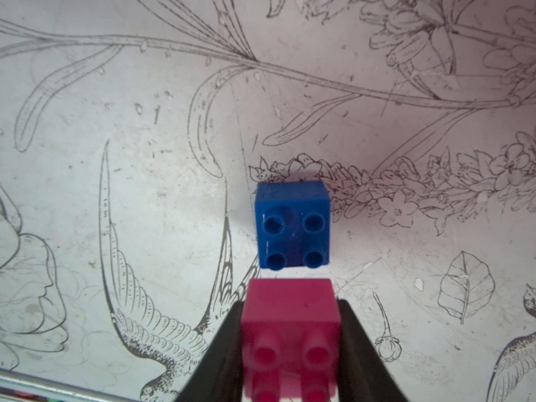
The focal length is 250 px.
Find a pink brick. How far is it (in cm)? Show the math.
Location: (289, 318)
Opposite edges: (242, 340), (338, 340)
Apparent span = 338 - 242 = 96 px
Actual span: about 2.9 cm
Depth = focal length * actual span / apparent span = 250 * 2.9 / 96 = 7.6 cm
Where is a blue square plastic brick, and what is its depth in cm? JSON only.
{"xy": [292, 206], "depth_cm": 10.4}
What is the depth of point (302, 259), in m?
0.111
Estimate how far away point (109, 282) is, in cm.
13.6
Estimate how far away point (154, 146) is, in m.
0.114
